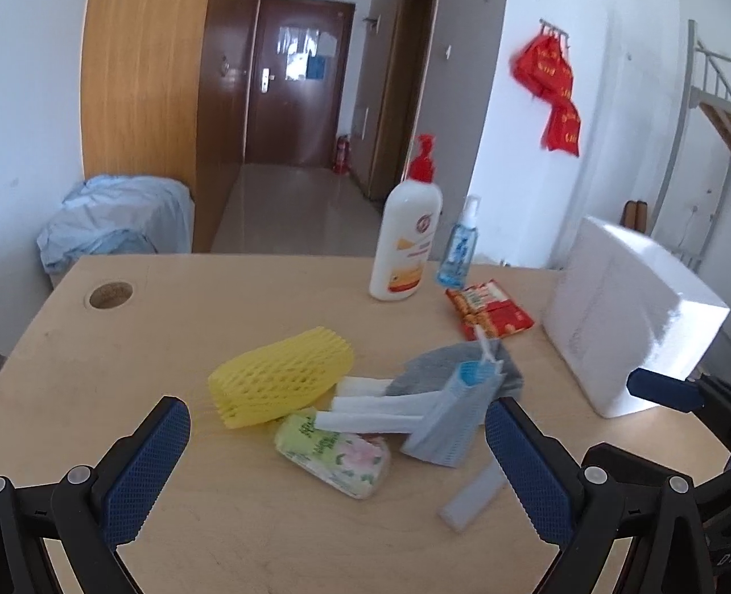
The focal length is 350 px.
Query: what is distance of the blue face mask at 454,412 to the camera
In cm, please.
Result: Approximately 21.3 centimetres.
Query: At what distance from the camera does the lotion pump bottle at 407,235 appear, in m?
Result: It's 0.375 metres away.
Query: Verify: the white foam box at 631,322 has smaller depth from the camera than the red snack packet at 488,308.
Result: Yes.
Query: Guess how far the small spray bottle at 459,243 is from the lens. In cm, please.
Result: Maybe 44.9 centimetres.
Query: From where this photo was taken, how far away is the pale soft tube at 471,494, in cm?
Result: The camera is 21.9 centimetres from the pale soft tube at 471,494.
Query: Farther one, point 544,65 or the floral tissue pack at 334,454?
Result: The more distant is point 544,65.
